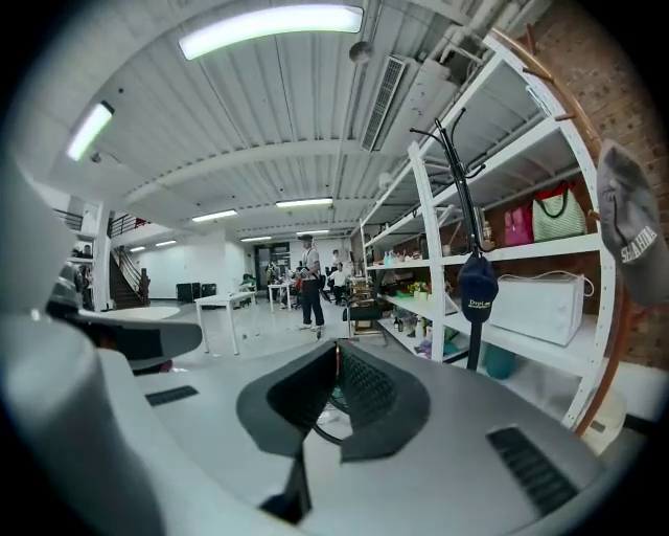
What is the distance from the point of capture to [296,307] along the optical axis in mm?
4720

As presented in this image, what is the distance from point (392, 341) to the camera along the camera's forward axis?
192.0 centimetres

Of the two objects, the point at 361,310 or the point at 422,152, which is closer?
the point at 422,152

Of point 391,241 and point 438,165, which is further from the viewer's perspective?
point 391,241

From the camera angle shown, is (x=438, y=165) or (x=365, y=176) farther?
(x=365, y=176)

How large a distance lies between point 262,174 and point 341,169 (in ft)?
4.974

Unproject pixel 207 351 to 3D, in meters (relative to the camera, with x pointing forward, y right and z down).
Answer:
(1.749, -1.846, 1.263)

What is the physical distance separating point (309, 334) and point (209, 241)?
5.301 m

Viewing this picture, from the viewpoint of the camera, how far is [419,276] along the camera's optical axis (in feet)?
7.299

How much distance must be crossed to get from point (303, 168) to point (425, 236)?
2.523 metres

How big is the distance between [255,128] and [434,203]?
2323 millimetres

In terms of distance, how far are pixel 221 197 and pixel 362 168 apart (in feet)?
10.655

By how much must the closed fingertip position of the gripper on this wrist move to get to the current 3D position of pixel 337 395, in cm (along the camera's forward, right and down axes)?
(85.8, 2.1, 90.7)

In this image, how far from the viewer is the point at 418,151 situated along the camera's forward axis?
1.056 metres

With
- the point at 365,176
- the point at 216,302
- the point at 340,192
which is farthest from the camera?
the point at 340,192

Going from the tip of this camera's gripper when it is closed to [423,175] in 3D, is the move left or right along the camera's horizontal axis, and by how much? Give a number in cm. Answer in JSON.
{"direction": "right", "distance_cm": 70.6}

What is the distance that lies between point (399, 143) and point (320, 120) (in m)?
1.093

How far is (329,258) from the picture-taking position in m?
6.061

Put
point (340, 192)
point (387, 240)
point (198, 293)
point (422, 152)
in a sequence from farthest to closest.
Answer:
point (198, 293) → point (340, 192) → point (387, 240) → point (422, 152)

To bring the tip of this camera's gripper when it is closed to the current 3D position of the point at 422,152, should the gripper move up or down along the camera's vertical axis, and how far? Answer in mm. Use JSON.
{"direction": "up", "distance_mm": 929}

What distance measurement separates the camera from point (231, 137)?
162.7 cm

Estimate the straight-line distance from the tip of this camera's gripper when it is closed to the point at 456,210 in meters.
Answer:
1.637

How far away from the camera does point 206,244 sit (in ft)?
16.246

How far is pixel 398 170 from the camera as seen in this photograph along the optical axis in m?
2.295

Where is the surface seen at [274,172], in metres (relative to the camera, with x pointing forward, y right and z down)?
(2.650, -1.151, -1.739)

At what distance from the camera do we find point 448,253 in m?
1.178

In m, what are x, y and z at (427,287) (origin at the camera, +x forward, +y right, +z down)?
(1.517, 0.964, 0.246)
